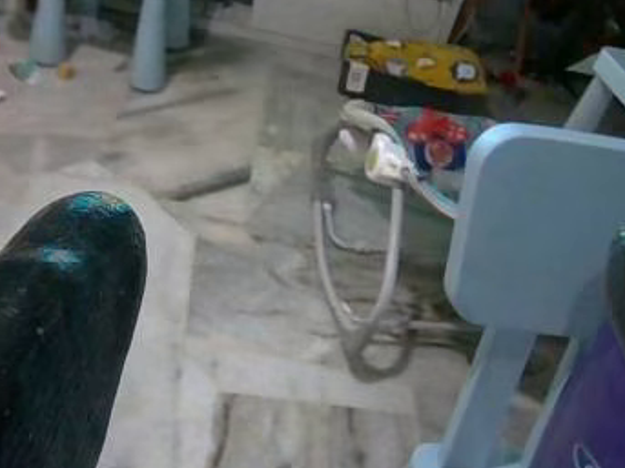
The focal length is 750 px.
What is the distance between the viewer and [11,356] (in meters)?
0.066

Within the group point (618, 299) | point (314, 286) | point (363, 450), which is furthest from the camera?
point (314, 286)

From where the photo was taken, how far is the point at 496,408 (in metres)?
0.735

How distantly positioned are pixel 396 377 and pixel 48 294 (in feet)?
3.877

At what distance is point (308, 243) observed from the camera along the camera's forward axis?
143.6 cm

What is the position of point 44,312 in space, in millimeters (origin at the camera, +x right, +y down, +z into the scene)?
(-25, 7, 72)

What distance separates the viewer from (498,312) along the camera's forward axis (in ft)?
2.205

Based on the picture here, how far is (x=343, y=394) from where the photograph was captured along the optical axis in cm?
117.5

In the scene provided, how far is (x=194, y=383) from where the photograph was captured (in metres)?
1.125

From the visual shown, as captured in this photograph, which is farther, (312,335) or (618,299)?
(312,335)

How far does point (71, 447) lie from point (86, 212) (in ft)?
0.101

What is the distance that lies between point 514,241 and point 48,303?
1.970ft

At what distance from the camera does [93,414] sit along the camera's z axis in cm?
8.5

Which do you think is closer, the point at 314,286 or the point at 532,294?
the point at 532,294

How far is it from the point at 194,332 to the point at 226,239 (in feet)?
0.789

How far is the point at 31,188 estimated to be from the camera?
4.469 feet

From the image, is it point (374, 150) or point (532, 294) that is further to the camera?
point (374, 150)

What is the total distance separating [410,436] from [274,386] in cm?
21.8

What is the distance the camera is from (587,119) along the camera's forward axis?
1.442 metres

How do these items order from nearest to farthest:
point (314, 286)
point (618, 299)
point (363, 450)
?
point (618, 299), point (363, 450), point (314, 286)

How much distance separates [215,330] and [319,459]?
0.268 meters

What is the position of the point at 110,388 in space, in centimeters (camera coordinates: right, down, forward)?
(-2.5, 1.9, 9.3)

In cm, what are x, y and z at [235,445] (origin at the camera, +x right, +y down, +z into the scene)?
(-10.7, 29.1, 106.6)
